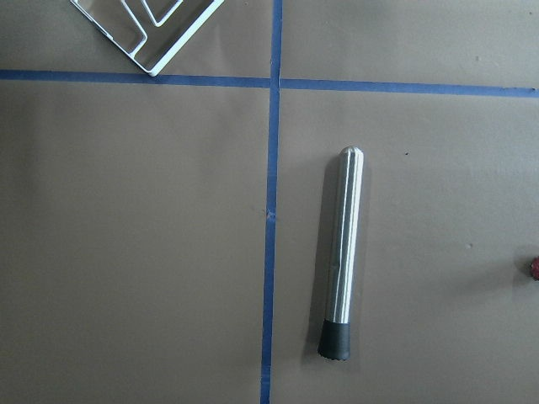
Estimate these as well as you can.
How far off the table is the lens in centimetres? 39.4 cm
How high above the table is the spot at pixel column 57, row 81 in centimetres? 0.0 cm
